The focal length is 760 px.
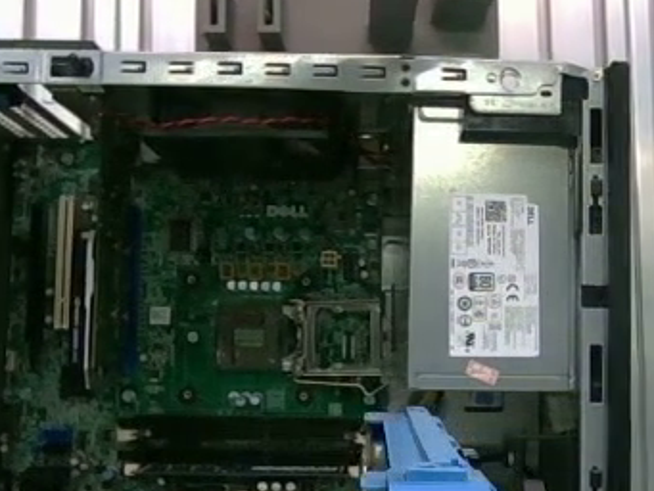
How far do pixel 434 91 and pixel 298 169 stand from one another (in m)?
0.102

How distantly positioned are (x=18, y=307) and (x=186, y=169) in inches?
6.43

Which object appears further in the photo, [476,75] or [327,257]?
[327,257]

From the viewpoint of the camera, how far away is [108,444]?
1.617ft

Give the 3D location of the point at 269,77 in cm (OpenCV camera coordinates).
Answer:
(-2.6, -7.7, 35.9)

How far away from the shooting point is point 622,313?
34.1cm

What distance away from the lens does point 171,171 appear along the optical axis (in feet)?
1.695

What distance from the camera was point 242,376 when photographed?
19.54 inches

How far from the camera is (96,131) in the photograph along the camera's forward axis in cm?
45.2

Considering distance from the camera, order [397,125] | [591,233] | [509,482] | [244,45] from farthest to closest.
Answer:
[244,45] → [509,482] → [397,125] → [591,233]

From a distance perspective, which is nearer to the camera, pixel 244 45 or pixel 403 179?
pixel 403 179

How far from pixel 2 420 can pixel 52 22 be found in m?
0.275

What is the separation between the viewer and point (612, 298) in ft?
1.127

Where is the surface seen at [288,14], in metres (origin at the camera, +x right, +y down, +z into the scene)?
(-0.026, -0.159, 0.541)

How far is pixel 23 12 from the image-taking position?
555mm

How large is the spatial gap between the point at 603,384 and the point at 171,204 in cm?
30.2

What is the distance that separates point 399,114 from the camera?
0.388 meters

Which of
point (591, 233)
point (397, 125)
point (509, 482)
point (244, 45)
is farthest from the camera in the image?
point (244, 45)

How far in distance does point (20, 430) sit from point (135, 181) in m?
0.178

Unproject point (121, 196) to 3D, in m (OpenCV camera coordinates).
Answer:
(-0.125, -0.029, 0.479)

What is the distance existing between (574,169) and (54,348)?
0.343 metres

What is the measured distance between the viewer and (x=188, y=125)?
0.367 m

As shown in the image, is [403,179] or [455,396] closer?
[403,179]
